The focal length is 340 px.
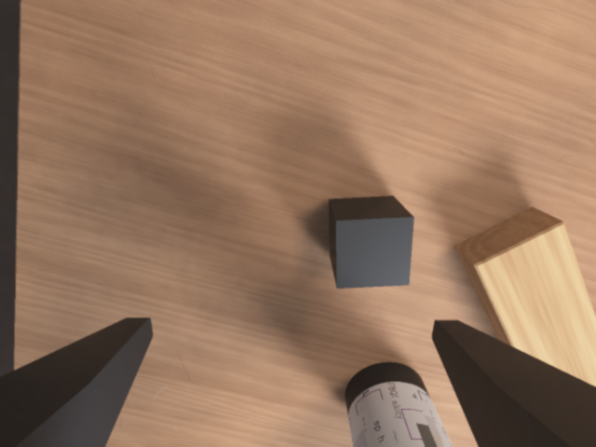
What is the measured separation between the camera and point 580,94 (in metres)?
0.152

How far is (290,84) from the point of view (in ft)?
0.488

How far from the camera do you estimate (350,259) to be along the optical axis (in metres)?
0.144

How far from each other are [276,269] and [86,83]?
120 millimetres

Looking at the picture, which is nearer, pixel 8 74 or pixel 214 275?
pixel 214 275

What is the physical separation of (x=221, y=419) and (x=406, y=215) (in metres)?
0.174

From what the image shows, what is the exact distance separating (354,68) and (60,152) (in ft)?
0.451

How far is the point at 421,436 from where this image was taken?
158 mm

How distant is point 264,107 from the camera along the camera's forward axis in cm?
15.2

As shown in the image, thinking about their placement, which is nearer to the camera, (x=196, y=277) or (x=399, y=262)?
(x=399, y=262)

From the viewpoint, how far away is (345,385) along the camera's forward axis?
0.682 ft

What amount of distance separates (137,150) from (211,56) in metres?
0.054

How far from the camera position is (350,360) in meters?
0.201

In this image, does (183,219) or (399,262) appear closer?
(399,262)

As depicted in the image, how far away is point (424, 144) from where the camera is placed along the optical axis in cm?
15.8

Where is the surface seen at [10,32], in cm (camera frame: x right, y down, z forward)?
(-35.7, -23.8, 42.8)

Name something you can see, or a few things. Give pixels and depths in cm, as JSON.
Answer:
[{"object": "block", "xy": [370, 241], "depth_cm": 14.1}]

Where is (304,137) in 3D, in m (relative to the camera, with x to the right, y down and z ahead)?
(0.003, -0.039, 0.157)
